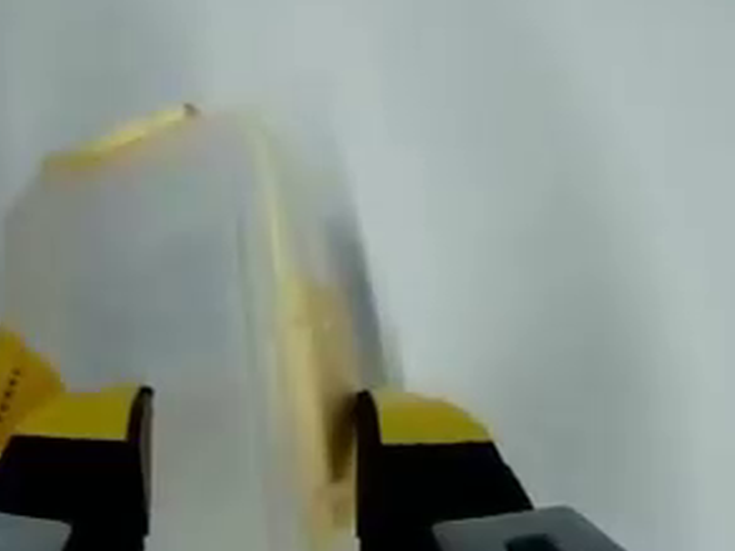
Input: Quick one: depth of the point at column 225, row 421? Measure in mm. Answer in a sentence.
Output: The z-distance from the camera to the point at column 225, row 421 is 195 millimetres.
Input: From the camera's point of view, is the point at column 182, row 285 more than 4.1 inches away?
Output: Yes
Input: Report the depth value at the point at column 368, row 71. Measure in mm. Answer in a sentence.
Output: From the lens, the point at column 368, row 71 is about 209 millimetres away.
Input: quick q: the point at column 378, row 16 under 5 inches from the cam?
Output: No
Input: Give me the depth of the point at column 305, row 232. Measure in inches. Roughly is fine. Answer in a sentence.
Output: From the viewpoint of this photo, the point at column 305, row 232 is 8 inches away.
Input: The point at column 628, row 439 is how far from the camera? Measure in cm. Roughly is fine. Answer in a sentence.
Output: Seen from the camera, the point at column 628, row 439 lies at a depth of 16 centimetres.
